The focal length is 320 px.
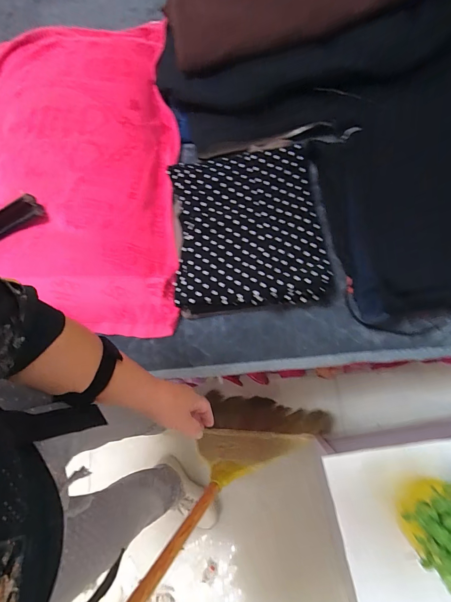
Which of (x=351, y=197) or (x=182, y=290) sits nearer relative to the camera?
(x=182, y=290)

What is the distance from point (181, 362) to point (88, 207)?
0.338m

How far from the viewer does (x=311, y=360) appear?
577 mm

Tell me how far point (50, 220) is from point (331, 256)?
517 millimetres

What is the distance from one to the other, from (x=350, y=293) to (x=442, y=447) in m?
0.278

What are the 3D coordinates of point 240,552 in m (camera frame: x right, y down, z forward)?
(0.045, 0.733, 0.925)

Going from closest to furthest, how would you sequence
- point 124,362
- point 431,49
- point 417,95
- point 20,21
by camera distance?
1. point 124,362
2. point 431,49
3. point 417,95
4. point 20,21

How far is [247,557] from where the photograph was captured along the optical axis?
0.919 metres

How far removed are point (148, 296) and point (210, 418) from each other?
23.8 cm

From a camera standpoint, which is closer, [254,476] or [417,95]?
[417,95]

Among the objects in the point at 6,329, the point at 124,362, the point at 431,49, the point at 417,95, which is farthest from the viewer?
the point at 417,95

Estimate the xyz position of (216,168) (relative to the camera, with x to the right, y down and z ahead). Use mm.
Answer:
(-18, -253, 607)

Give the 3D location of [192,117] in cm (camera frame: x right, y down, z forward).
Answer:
(-6.9, -37.8, 65.6)

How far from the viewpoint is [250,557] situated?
919mm

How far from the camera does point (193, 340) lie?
585mm

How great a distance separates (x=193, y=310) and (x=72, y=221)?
0.283m

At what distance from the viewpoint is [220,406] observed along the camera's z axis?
3.248ft

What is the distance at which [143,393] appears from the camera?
389 mm

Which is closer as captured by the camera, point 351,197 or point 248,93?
point 248,93

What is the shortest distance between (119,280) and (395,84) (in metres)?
0.609

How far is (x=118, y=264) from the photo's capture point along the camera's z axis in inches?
22.53

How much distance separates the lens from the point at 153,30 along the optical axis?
0.776m

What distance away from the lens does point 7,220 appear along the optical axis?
1.891 feet
